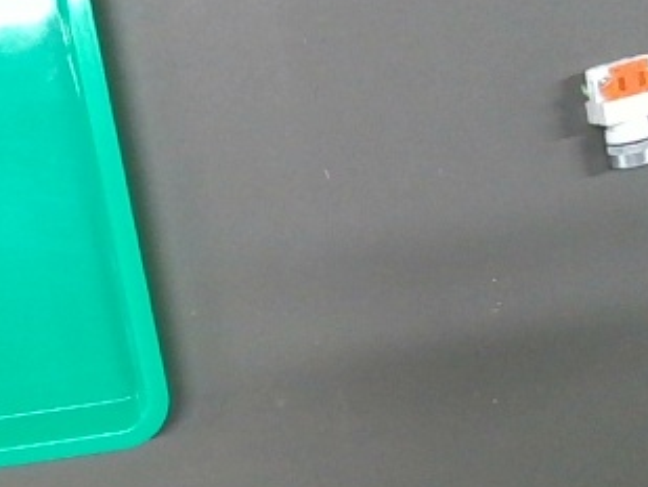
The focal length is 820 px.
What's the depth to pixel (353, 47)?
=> about 517 millimeters
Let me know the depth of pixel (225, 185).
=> about 527 millimeters
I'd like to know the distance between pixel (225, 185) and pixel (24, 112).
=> about 137 millimeters
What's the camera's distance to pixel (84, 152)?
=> about 513 millimeters
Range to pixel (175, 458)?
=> about 564 millimeters
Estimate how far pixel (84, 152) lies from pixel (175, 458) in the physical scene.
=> about 223 millimeters
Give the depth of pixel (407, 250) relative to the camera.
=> about 547 millimeters
